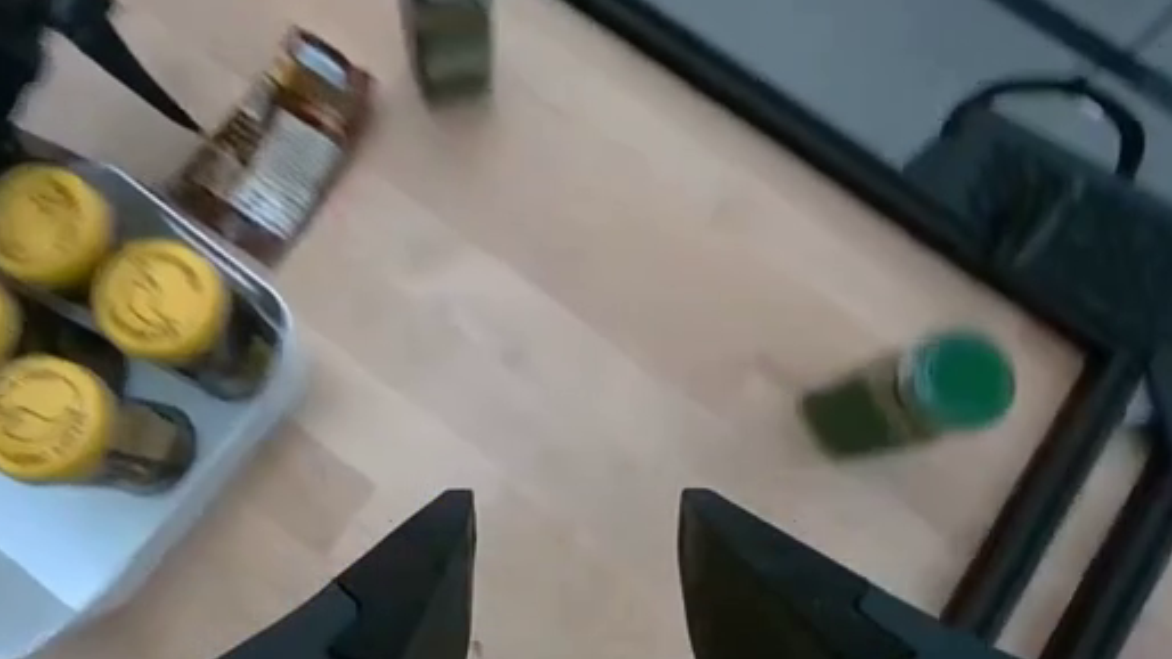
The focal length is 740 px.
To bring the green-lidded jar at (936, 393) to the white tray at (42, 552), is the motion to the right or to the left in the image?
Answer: left
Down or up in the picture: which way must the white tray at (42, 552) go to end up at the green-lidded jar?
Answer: up
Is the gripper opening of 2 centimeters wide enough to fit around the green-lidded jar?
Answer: Nope
